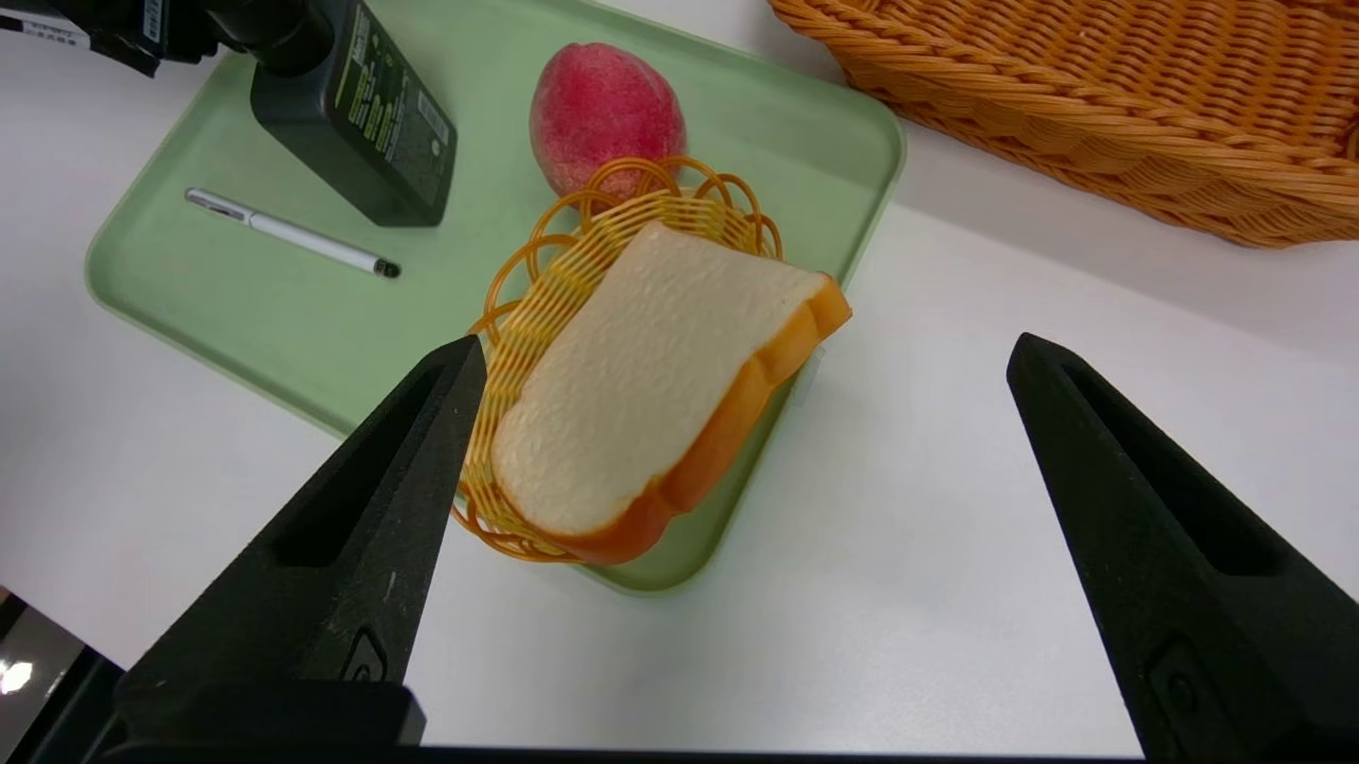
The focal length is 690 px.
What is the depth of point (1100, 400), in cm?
9.7
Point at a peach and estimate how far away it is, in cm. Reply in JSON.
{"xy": [606, 115], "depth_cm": 29.1}
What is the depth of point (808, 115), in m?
0.356
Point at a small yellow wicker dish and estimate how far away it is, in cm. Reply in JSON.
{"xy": [521, 325], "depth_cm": 29.9}
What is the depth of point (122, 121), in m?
0.410
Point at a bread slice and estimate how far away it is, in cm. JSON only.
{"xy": [705, 319], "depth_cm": 25.5}
